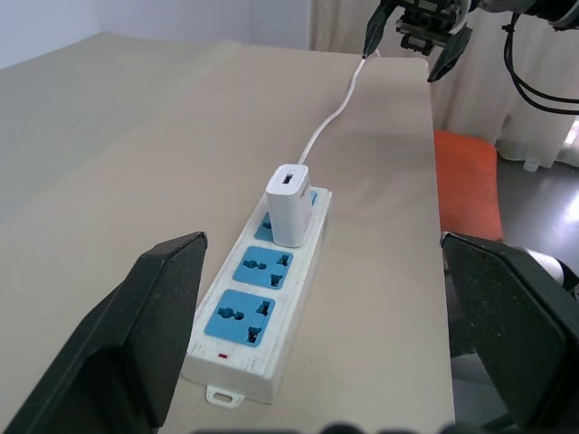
Input: Give me the range from the camera to the spot at column 516, row 418. In centimetres, please.
Output: 6.9
Input: Give me the range from the camera to the white charger at column 289, row 205. In centimetres, please.
Output: 23.1
Input: Give me the range from the camera to the spot at column 351, row 400. In centimetres, please.
Output: 20.0
Input: Give me the range from the camera to the spot at column 397, row 138. In centimetres, please.
Output: 43.8
Input: Give me the range from the camera to the spot at column 474, row 213. In centimetres, please.
Output: 81.9
